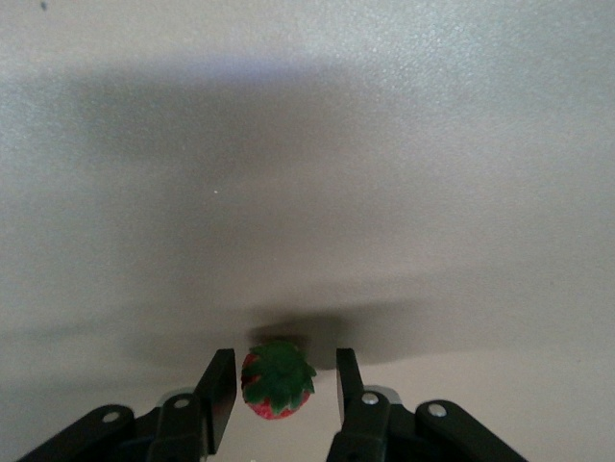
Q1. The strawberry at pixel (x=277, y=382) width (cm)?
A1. 2.8

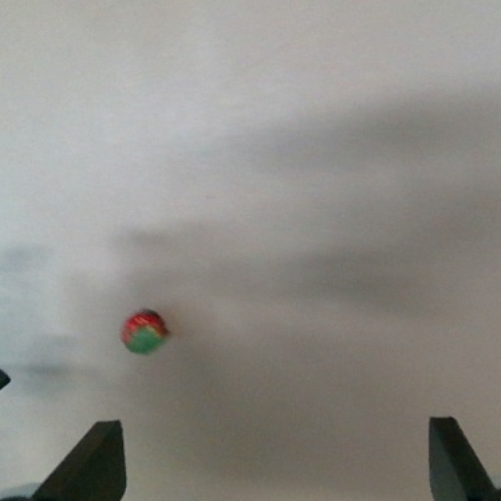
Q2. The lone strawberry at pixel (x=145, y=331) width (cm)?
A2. 3.8

